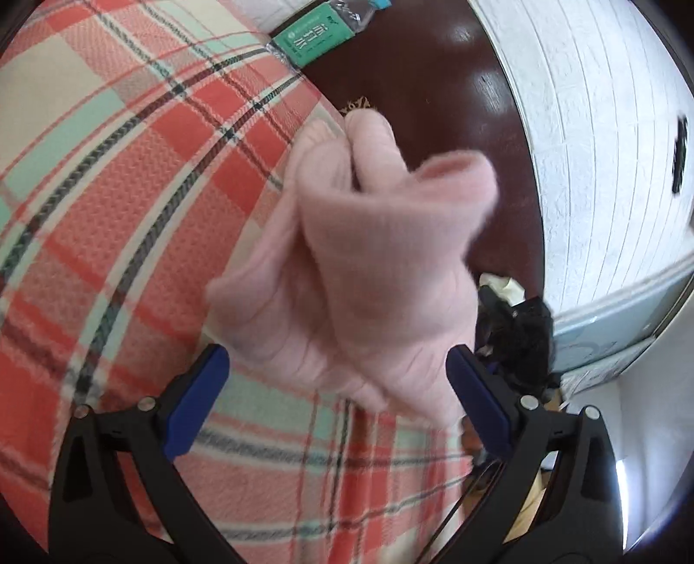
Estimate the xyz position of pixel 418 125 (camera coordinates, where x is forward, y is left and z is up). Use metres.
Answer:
(0.319, -0.112, 0.208)

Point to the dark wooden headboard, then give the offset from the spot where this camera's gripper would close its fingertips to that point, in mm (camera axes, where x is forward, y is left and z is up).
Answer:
(433, 78), offset (131, -125, 290)

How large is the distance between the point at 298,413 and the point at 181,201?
123 millimetres

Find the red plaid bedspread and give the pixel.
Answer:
[109,182]

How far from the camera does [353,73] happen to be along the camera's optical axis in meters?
0.273

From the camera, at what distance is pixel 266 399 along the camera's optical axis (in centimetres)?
11.9

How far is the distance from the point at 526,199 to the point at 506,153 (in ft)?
0.345

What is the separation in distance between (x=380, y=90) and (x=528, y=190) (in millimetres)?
298

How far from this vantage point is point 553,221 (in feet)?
1.359

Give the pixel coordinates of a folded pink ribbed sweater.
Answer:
[372,277]

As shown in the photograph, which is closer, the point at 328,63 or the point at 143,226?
the point at 143,226

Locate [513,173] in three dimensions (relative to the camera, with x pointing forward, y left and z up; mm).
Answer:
(343, -285, 165)

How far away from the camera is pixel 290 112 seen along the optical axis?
0.191 metres

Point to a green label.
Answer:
(317,30)

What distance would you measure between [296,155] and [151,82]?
11.3 cm

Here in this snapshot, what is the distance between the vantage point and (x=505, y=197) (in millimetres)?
379

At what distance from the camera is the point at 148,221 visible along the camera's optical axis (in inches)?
3.46

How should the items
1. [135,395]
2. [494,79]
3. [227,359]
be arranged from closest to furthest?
[135,395] < [227,359] < [494,79]

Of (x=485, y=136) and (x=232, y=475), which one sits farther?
(x=485, y=136)

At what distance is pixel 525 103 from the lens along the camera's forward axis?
0.261 meters

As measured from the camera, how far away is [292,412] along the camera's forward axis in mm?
129
